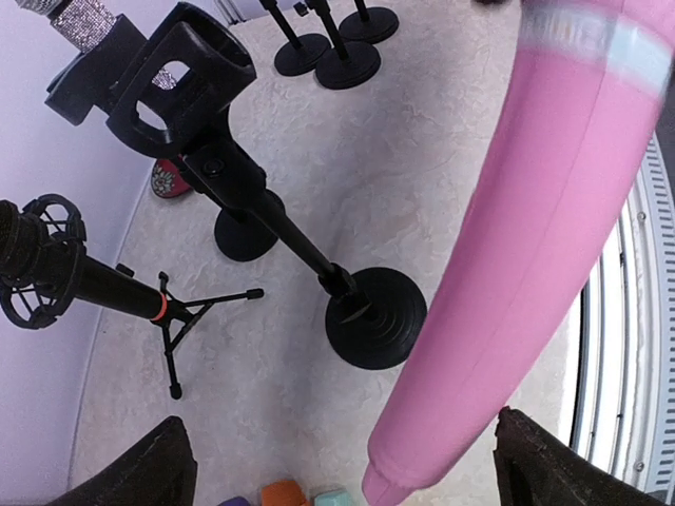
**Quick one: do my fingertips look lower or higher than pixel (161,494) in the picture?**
Higher.

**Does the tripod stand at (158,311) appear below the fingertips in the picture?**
No.

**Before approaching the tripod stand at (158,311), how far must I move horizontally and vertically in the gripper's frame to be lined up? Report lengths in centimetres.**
18.3 centimetres to the left; 11.9 centimetres down.

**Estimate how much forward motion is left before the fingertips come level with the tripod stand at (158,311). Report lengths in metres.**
0.225 metres.

